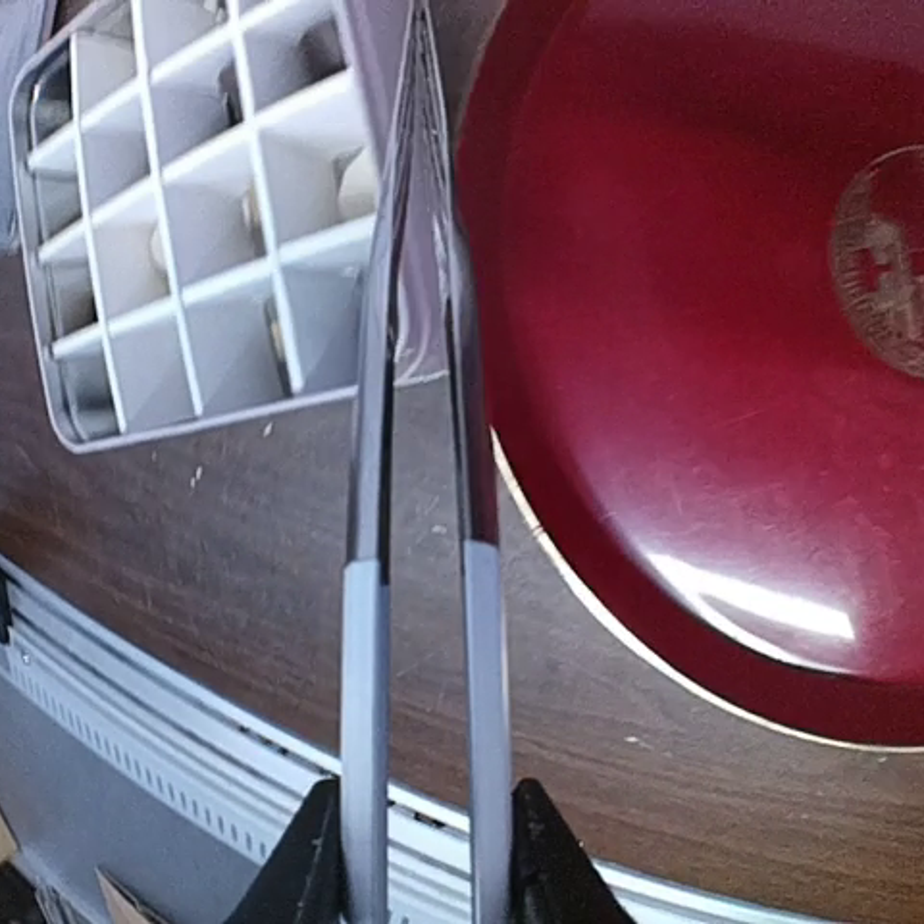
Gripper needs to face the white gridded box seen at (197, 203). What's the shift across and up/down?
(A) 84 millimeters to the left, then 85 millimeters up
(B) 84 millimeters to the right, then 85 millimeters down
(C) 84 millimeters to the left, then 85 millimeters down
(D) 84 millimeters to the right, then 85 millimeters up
A
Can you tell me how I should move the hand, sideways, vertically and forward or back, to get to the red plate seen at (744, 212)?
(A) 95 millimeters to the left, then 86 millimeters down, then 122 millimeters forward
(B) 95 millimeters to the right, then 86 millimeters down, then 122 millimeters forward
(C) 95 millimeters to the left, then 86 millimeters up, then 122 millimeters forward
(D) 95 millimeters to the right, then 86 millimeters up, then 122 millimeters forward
D
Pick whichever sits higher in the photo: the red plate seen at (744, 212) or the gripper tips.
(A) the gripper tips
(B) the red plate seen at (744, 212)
B
